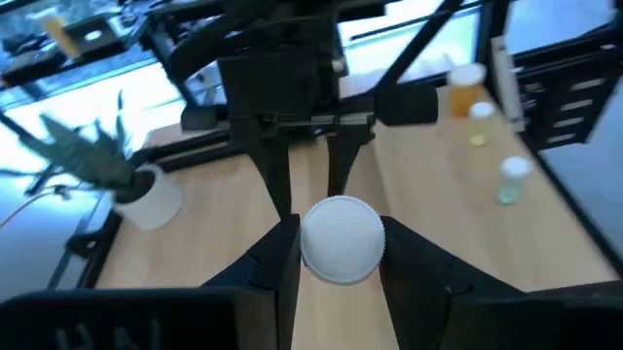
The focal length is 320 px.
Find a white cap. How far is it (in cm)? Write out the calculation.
Position in the image: (343, 231)
Edges: (342, 195), (342, 284)
Apparent span = 284 − 195 = 89 px
Physical span ≈ 2.7 cm
Depth = focal length × physical span ÷ apparent span = 320 × 2.7 ÷ 89 = 9.7 cm
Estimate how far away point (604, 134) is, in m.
1.391
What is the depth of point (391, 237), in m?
0.091
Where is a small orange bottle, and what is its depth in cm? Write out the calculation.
Position in the image: (465, 77)
Edges: (466, 64), (466, 117)
Apparent span = 117 − 64 = 53 px
Physical span ≈ 7.8 cm
Depth = focal length × physical span ÷ apparent span = 320 × 7.8 ÷ 53 = 47.1 cm
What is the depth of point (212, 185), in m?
0.616
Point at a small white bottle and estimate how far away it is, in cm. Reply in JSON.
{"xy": [516, 164], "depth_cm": 34.5}
